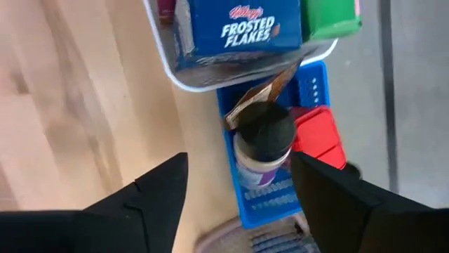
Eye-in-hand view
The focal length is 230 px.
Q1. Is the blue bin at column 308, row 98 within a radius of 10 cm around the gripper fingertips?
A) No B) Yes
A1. A

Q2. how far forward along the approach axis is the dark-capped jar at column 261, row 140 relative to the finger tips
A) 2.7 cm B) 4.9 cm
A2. B

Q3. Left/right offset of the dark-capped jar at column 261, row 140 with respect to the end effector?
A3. right 1.6 cm

